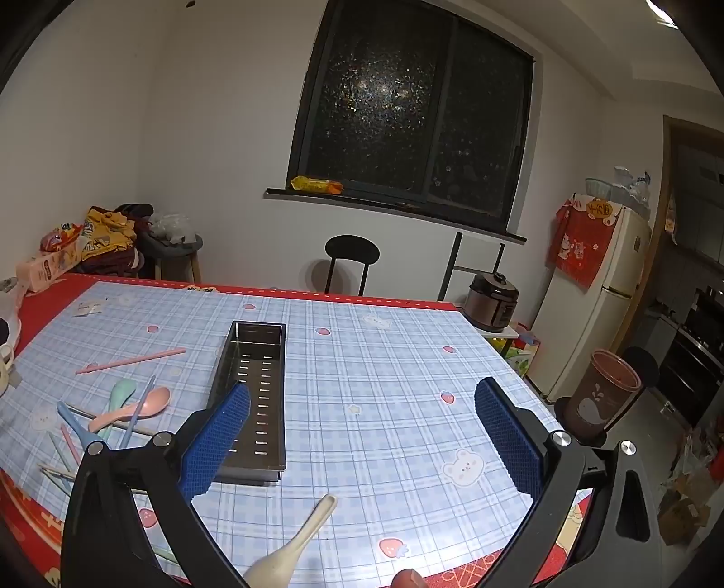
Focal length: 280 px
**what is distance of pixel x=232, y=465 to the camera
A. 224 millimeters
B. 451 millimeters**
A

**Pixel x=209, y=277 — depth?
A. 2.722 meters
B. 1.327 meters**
B

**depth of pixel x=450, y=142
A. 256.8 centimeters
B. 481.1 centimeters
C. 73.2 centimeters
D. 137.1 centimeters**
D

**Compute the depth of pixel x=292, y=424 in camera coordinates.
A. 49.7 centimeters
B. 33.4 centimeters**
B

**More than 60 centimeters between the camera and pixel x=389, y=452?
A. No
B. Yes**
A

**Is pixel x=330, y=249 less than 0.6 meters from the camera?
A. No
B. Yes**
A

